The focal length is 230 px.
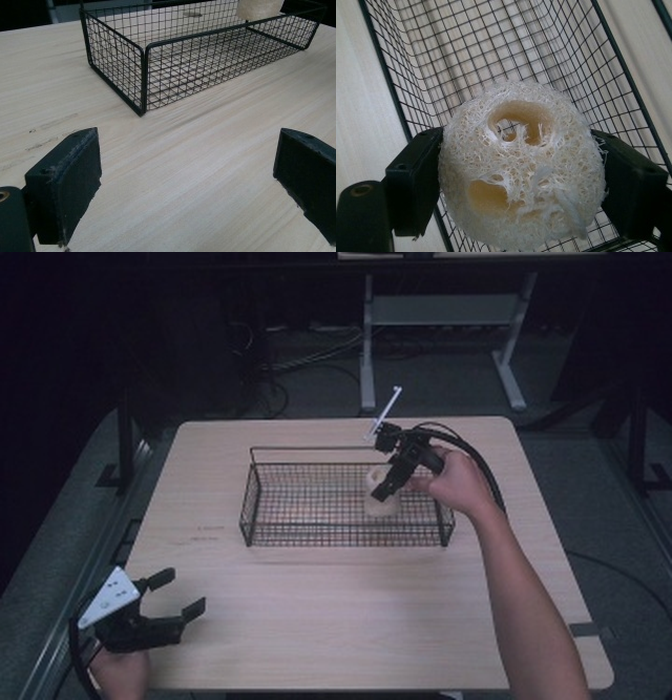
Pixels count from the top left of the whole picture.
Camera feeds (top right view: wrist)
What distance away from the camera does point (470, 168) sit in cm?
7.6

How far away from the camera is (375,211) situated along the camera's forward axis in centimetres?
5.3

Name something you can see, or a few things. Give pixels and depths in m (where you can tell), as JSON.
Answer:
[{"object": "pale loofah sponge", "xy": [523, 184], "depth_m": 0.074}, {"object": "black wire basket", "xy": [426, 67]}]

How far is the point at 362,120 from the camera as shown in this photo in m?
0.22

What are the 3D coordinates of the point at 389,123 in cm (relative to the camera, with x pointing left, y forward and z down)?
(11.3, 22.0, -0.3)

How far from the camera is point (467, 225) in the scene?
0.254ft

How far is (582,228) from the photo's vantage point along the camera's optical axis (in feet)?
0.25

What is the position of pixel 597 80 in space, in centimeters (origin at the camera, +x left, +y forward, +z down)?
(-9.1, 22.8, -4.5)

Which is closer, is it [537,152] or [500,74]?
[537,152]

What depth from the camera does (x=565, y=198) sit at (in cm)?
7.4

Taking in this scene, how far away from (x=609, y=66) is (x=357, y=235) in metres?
0.24

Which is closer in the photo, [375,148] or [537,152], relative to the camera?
[537,152]

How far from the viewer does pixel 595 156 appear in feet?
0.27

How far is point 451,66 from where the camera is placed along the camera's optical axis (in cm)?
22.5

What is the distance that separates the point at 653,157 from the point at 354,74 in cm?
30.7

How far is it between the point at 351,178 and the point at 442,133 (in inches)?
7.29

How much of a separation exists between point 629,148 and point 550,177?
3.1 cm
